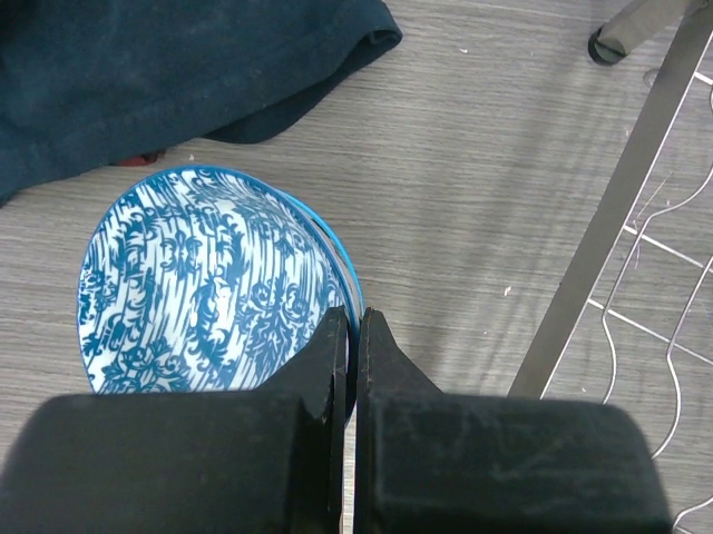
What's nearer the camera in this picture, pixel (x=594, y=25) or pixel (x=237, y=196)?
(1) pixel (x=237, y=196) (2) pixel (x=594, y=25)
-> (1) pixel (x=237, y=196)
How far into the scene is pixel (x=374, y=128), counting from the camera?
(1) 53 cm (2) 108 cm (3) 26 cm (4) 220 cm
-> (3) 26 cm
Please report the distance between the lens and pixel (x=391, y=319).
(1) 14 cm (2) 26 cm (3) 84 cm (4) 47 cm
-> (2) 26 cm
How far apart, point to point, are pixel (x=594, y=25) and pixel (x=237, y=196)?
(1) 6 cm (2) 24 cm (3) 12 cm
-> (2) 24 cm
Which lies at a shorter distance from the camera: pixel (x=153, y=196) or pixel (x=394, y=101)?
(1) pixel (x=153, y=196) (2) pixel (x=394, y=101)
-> (1) pixel (x=153, y=196)
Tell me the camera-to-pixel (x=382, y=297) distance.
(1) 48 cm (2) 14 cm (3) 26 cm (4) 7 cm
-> (3) 26 cm
